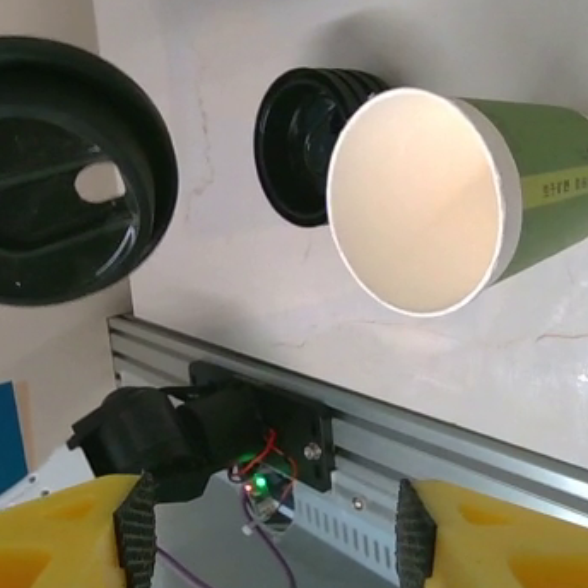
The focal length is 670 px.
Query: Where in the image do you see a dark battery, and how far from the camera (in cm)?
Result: I can't find the dark battery in this picture.
